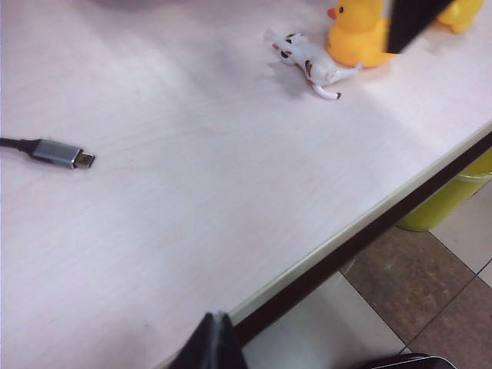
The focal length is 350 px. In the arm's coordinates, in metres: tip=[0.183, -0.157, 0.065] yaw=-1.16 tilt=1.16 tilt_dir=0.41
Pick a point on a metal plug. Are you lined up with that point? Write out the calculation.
Metal plug: at (58, 152)
Where the gripper would land if it went straight down: (223, 361)
Offset right in the image ≈ -0.088 m
Offset up in the image ≈ 0.090 m
Image right, in the arm's axes = (cos(yaw), sin(yaw)) = (cos(-1.16), sin(-1.16)) = (0.399, -0.917)
Image up, in the arm's axes = (-sin(yaw), cos(yaw)) = (0.917, 0.399)
Move = offset right * image right + offset up * image up = -0.088 * (0.399, -0.917) + 0.090 * (0.917, 0.399) = (0.047, 0.117) m
Target = tip + move = (0.183, -0.157) + (0.047, 0.117) = (0.230, -0.040) m
Distance to move = sqrt(0.047^2 + 0.117^2) = 0.126 m
Lined up (within 0.02 m)? 0.126 >= 0.02, so no
